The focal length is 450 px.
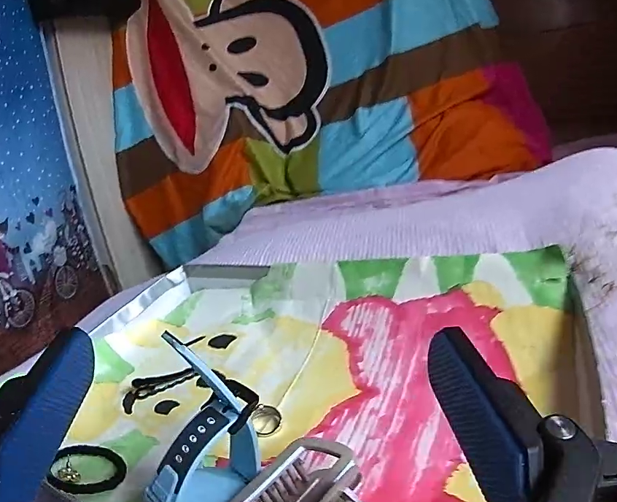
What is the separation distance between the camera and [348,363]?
0.298 metres

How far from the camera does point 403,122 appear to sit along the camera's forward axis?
120.1 cm

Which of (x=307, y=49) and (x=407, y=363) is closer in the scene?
(x=407, y=363)

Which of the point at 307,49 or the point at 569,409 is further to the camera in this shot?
the point at 307,49

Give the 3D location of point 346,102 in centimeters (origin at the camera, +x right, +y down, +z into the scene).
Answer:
(12.2, -44.3, 129.8)

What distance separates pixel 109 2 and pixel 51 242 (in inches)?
29.97

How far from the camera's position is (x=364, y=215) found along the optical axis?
48.9 centimetres

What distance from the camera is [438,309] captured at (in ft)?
1.011

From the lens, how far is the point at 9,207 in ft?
2.948

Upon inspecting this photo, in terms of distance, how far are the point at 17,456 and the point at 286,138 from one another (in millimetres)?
1329

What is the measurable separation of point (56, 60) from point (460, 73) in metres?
1.225

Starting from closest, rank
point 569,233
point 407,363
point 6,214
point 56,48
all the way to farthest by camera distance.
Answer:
point 407,363 → point 569,233 → point 6,214 → point 56,48

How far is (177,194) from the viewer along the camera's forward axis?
4.343 feet

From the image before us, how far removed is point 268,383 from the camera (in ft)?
0.972

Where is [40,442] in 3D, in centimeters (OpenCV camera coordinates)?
(-5.2, 4.0, 7.2)

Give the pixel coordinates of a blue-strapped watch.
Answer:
(210, 455)

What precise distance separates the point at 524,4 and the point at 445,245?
4.386ft

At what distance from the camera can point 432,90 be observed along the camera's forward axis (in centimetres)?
122.1
